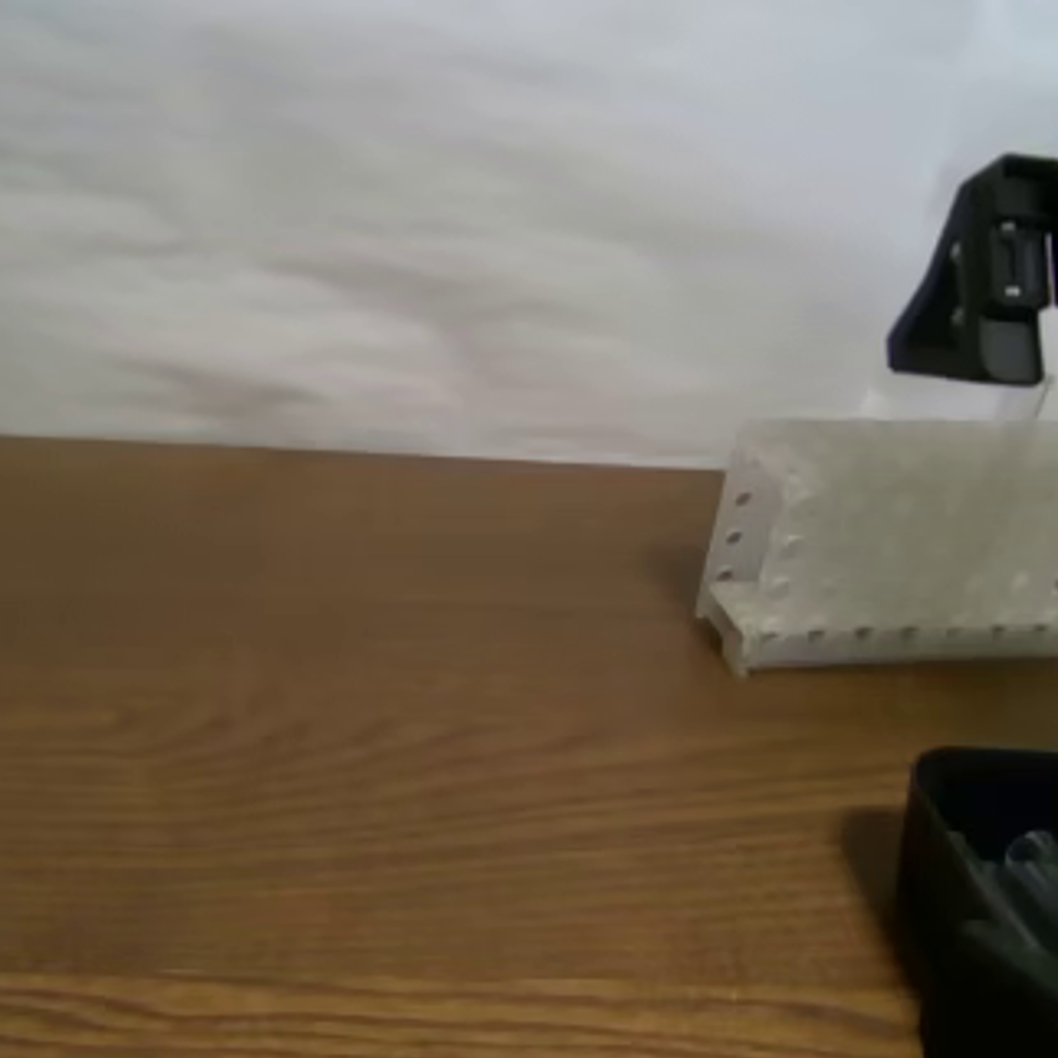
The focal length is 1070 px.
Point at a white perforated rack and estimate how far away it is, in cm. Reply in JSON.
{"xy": [921, 540], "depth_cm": 44.0}
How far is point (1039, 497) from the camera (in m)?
0.436
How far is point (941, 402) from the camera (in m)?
0.617
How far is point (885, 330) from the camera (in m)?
0.598
